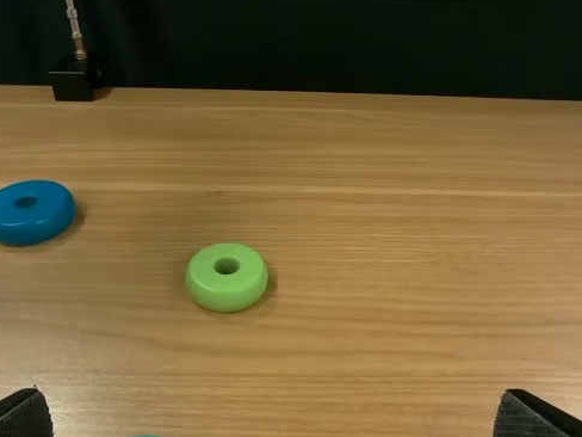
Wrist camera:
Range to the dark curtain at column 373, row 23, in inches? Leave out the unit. 26.2
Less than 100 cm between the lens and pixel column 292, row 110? yes
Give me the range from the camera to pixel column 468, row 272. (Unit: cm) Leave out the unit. 33.6
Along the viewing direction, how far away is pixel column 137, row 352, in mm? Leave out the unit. 263
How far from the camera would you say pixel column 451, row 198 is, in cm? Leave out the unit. 41.5
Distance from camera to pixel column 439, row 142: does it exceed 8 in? yes
